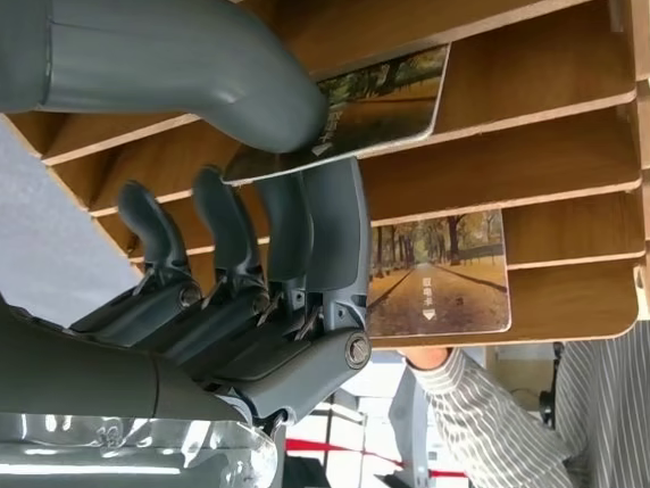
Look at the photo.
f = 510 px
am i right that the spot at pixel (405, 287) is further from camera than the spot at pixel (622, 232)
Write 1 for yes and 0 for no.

1

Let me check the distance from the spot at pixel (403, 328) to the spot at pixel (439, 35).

approx. 0.101 m

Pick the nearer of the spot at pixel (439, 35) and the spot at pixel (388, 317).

the spot at pixel (439, 35)

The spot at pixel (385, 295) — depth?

approx. 0.189 m

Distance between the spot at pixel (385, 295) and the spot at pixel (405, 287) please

approx. 0.008 m

